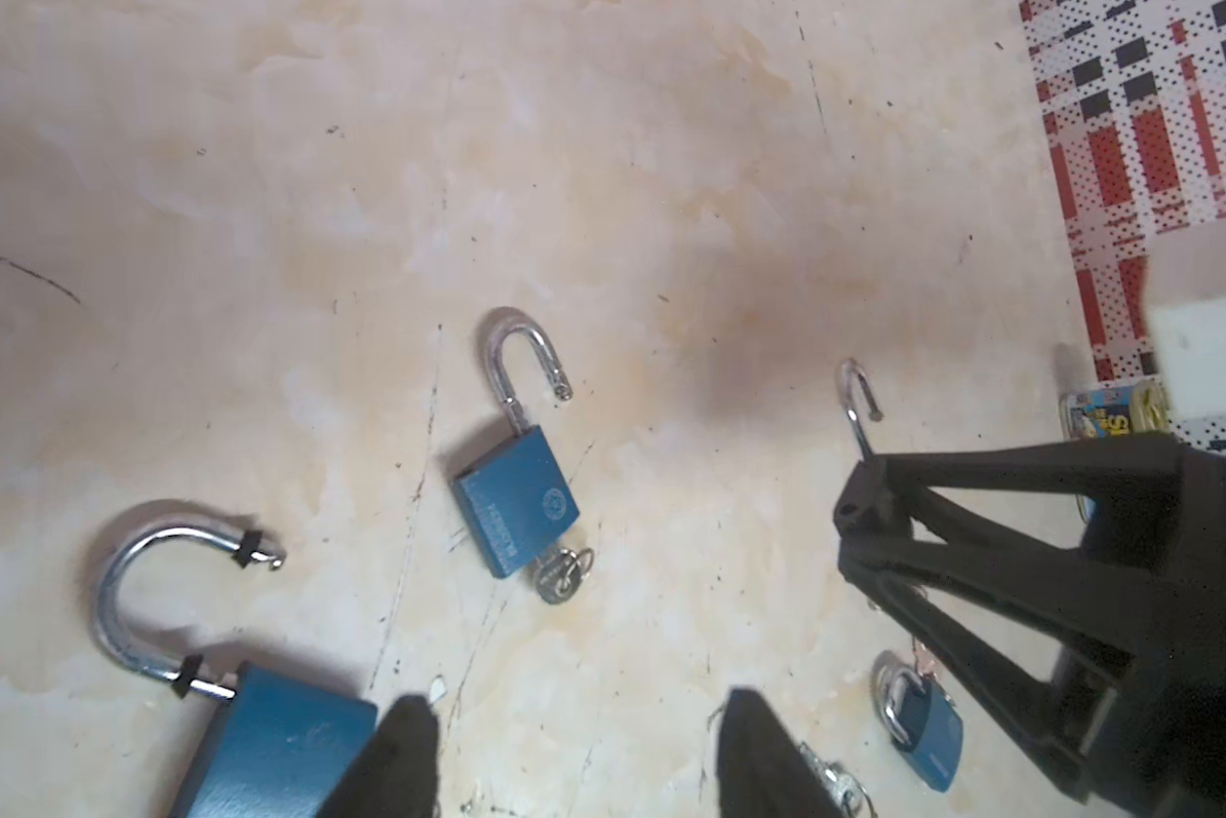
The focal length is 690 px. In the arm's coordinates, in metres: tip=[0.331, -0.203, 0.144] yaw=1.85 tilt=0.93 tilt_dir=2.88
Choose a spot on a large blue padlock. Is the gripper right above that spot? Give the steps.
Large blue padlock: pixel (261, 776)
Going straight down, the gripper lands at: (307, 649)
Error right in the image ~ -0.013 m
Error up in the image ~ -0.026 m
Image right, in the arm's axes = (cos(yaw), sin(yaw)) = (cos(1.85), sin(1.85)) = (-0.276, 0.961)
Image up, in the arm's axes = (-sin(yaw), cos(yaw)) = (-0.961, -0.276)
Move = error right * image right + error up * image up = -0.013 * (-0.276, 0.961) + (-0.026) * (-0.961, -0.276) = (0.029, -0.005) m
Target = tip + move = (0.331, -0.203) + (0.029, -0.005) = (0.360, -0.208) m
Distance to move = sqrt(0.029**2 + (-0.005)**2) = 0.029 m
Lined up (within 0.02 m)? 0.029 >= 0.02, so no
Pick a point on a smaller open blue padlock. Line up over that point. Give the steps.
Smaller open blue padlock: pixel (514, 509)
Going straight down, the gripper lands at: (307, 649)
Error right in the image ~ 0.059 m
Error up in the image ~ 0.037 m
Image right, in the arm's axes = (cos(yaw), sin(yaw)) = (cos(1.85), sin(1.85)) = (-0.276, 0.961)
Image up, in the arm's axes = (-sin(yaw), cos(yaw)) = (-0.961, -0.276)
Move = error right * image right + error up * image up = 0.059 * (-0.276, 0.961) + 0.037 * (-0.961, -0.276) = (-0.052, 0.046) m
Target = tip + move = (0.331, -0.203) + (-0.052, 0.046) = (0.279, -0.157) m
Distance to move = sqrt((-0.052)**2 + 0.046**2) = 0.069 m
Lined up already (within 0.02 m)? 0.069 >= 0.02, so no
